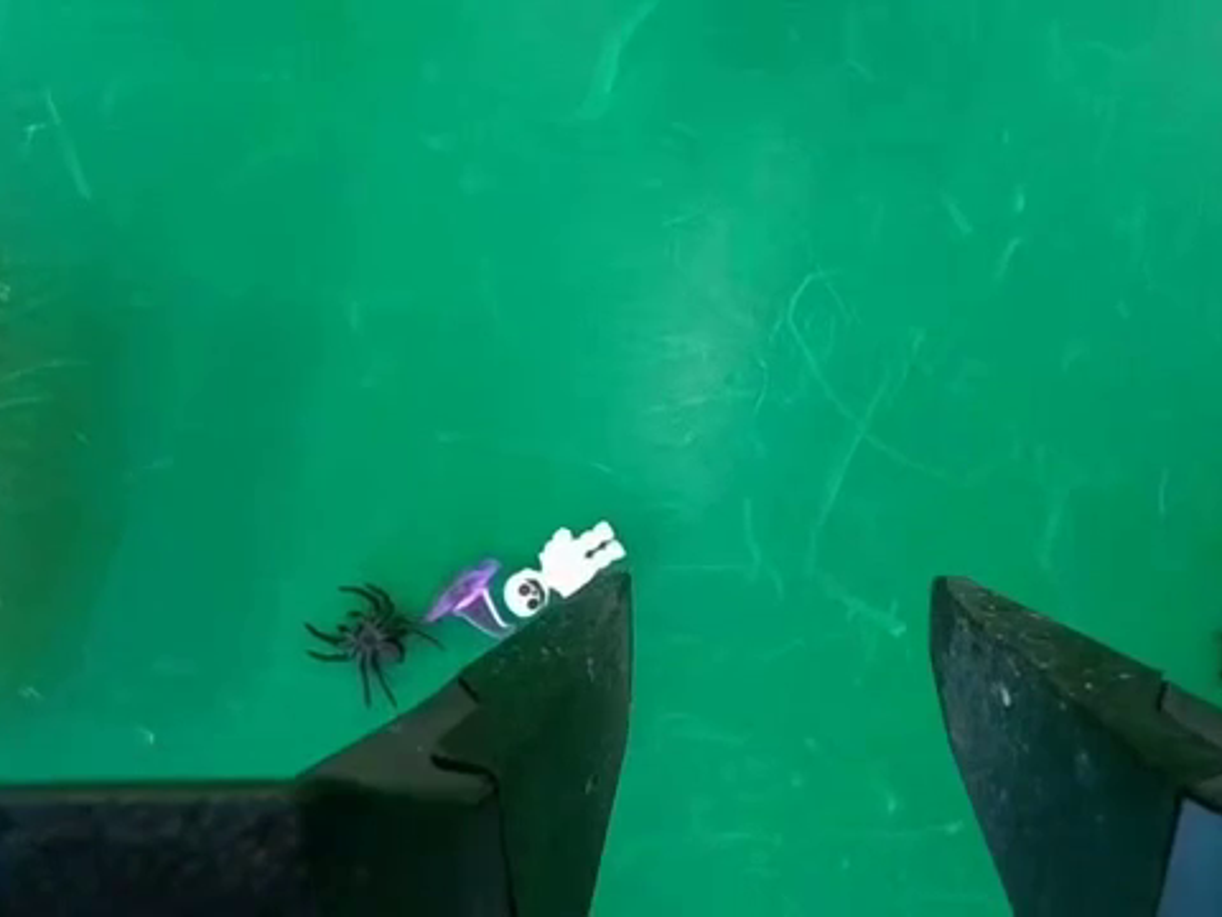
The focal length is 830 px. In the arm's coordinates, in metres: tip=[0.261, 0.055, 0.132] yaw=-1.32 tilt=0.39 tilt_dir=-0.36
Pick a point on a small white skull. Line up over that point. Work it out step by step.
Small white skull: at (556, 559)
Going straight down, the gripper lands at: (637, 518)
Gap right in the picture: about -0.024 m
Gap up in the picture: about -0.010 m
Picture right, in the arm's axes = (cos(yaw), sin(yaw)) = (cos(-1.32), sin(-1.32)) = (0.248, -0.969)
Picture up, in the arm's axes = (-sin(yaw), cos(yaw)) = (0.969, 0.248)
Move = gap right * picture right + gap up * picture up = -0.024 * (0.248, -0.969) + (-0.010) * (0.969, 0.248) = (-0.016, 0.021) m
Goal = tip + move = (0.261, 0.055) + (-0.016, 0.021) = (0.245, 0.076) m
Length of the move = sqrt((-0.016)^2 + 0.021^2) = 0.026 m
Lined up before the move (within 0.02 m)? 0.026 >= 0.02, so no
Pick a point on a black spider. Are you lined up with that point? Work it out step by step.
Black spider: at (365, 627)
Going straight down, the gripper lands at: (637, 518)
Gap right in the picture: about -0.075 m
Gap up in the picture: about -0.028 m
Picture right, in the arm's axes = (cos(yaw), sin(yaw)) = (cos(-1.32), sin(-1.32)) = (0.248, -0.969)
Picture up, in the arm's axes = (-sin(yaw), cos(yaw)) = (0.969, 0.248)
Move = gap right * picture right + gap up * picture up = -0.075 * (0.248, -0.969) + (-0.028) * (0.969, 0.248) = (-0.046, 0.066) m
Goal = tip + move = (0.261, 0.055) + (-0.046, 0.066) = (0.215, 0.121) m
Length of the move = sqrt((-0.046)^2 + 0.066^2) = 0.080 m
Lined up (within 0.02 m)? 0.080 >= 0.02, so no
